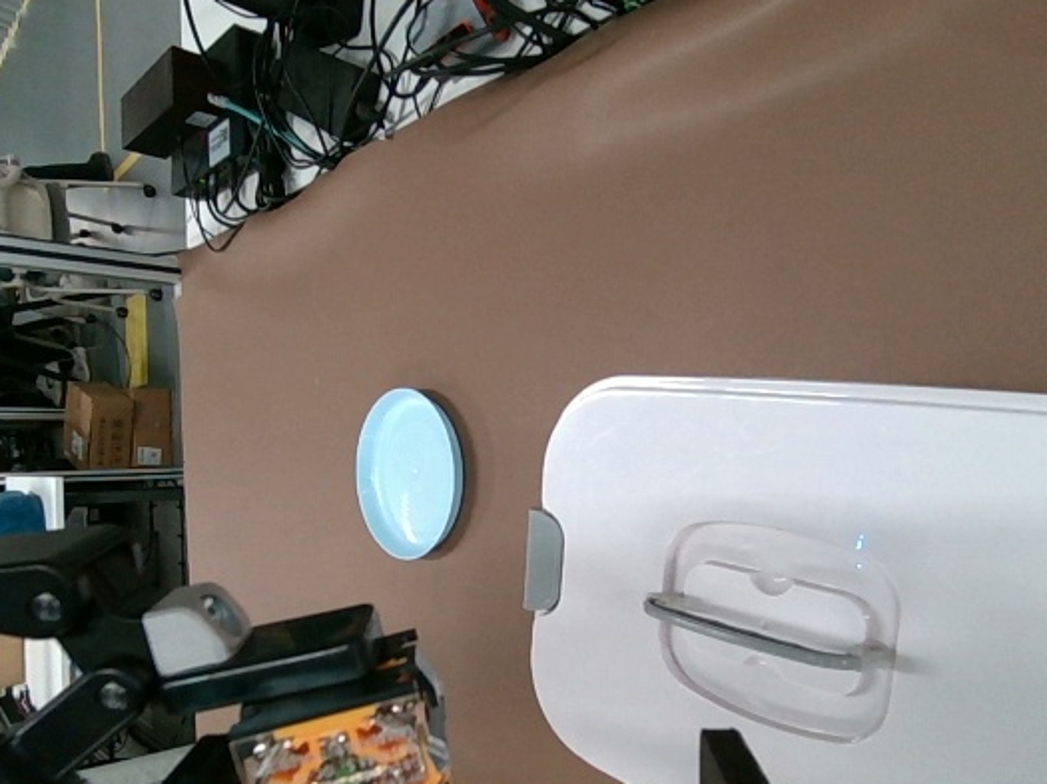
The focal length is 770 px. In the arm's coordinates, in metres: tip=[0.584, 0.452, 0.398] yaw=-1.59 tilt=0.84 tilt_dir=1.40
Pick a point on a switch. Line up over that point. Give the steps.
Switch: at (344, 775)
Spot straight below the gripper: (472, 745)
Error right in the image ≈ -0.003 m
Error up in the image ≈ 0.002 m
Image right, in the arm's axes = (cos(yaw), sin(yaw)) = (cos(-1.59), sin(-1.59)) = (-0.019, -1.000)
Image up, in the arm's axes = (-sin(yaw), cos(yaw)) = (1.000, -0.019)
Move = error right × image right + error up × image up = -0.003 × (-0.019, -1.000) + 0.002 × (1.000, -0.019) = (0.002, 0.003) m
New position = tip + move = (0.584, 0.452) + (0.002, 0.003) = (0.586, 0.455) m
Length of the move = √(0.002² + 0.003²) = 0.004 m
Already lined up (within 0.02 m)? 0.004 < 0.02, so yes
